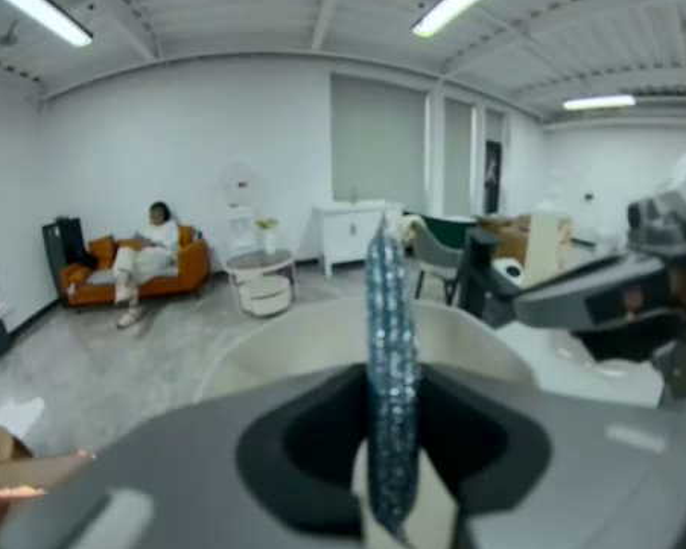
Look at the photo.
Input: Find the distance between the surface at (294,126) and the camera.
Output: Roughly 2.40m from the viewpoint.
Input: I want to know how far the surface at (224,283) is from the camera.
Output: 2.56m, roughly.
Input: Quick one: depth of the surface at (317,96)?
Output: Depth: 2.32m.
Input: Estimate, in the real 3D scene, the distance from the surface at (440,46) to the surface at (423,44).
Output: That's roughly 0.22m.
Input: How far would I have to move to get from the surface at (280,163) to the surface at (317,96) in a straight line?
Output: I get 0.94m.
